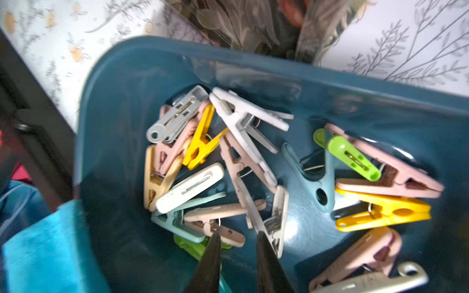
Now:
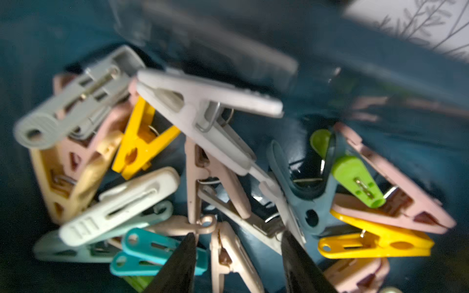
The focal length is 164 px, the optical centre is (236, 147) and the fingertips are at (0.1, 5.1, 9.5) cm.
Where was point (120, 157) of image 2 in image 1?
[188, 155]
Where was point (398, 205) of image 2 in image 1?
[391, 178]
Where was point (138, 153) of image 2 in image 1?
[199, 151]
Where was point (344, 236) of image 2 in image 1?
[357, 215]
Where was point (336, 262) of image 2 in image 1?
[356, 241]
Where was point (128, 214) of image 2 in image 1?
[194, 192]
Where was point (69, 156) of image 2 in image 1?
[160, 154]
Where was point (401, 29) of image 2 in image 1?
[371, 59]
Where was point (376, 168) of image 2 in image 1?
[361, 149]
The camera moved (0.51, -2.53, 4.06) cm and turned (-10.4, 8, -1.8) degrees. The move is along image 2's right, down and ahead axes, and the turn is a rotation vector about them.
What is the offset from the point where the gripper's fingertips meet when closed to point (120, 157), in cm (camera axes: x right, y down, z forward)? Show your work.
In image 1: (188, 155)
Lens distortion: small
With the camera's turn undone = (188, 155) rotated by (10.4, -8, 1.8) degrees = (162, 123)
Shift in x = 162 − 120 = 42 px
Pixels from centre = 162 − 236 = -74 px
Depth = (focal length × move right − pixels from centre × move ahead) ÷ shift = (164 × 0.51 − (-74) × 4.06) ÷ 42 = (83.64 − (-300.44)) ÷ 42 = 384.08 ÷ 42 = 9.1 cm
Right of the camera = (x − centre x) × depth ÷ focal length = (120 − 236) × 9.1 ÷ 164 = -6.4 cm
Down from the camera = (y − centre y) × depth ÷ focal length = (157 − 147) × 9.1 ÷ 164 = 0.6 cm
From the fingertips = (right, down, depth) − fingertips = (-6.4, 0.6, 9.1) − (0.1, 5.1, 9.5) = (-6.5, -4.5, -0.4) cm
Would closing now pinch that exact spot? no
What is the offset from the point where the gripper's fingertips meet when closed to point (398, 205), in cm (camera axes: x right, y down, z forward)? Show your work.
In image 1: (391, 178)
Lens distortion: small
With the camera's turn undone = (391, 178) rotated by (10.4, -8, 1.8) degrees = (350, 150)
Shift in y = 150 − 205 = -55 px
Pixels from centre = 150 − 147 = 3 px
Depth = (focal length × move down − pixels from centre × move ahead) ÷ shift = (164 × (-2.53) − 3 × 4.06) ÷ (-55) = (-414.92 − 12.18) ÷ (-55) = -427.1 ÷ (-55) = 7.8 cm
Right of the camera ≈ 7.6 cm
Down from the camera ≈ 2.6 cm
From the fingertips = (right, down, depth) − fingertips = (7.6, 2.6, 7.8) − (0.1, 5.1, 9.5) = (7.5, -2.5, -1.7) cm
Would closing now pinch that exact spot? no
